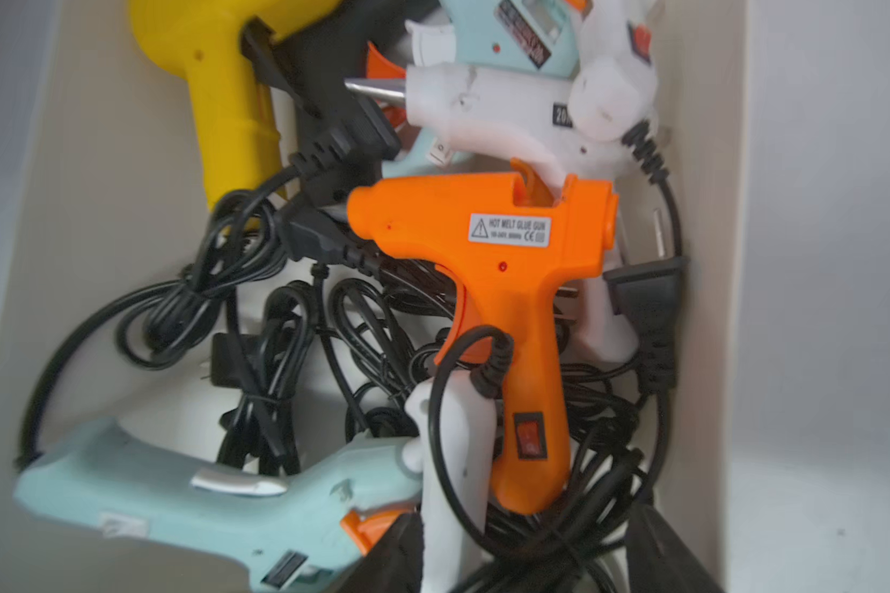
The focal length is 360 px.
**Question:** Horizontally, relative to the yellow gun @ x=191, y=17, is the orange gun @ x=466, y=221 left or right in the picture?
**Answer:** right

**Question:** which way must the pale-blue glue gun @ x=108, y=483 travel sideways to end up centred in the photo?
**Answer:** right

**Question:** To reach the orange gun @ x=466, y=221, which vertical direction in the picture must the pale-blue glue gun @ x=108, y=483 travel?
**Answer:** up

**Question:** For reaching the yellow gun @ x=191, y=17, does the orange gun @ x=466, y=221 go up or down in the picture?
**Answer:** up

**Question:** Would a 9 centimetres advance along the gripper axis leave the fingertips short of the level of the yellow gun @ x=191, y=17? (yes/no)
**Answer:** Yes.

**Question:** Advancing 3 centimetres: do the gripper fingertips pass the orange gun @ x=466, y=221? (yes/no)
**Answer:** No.

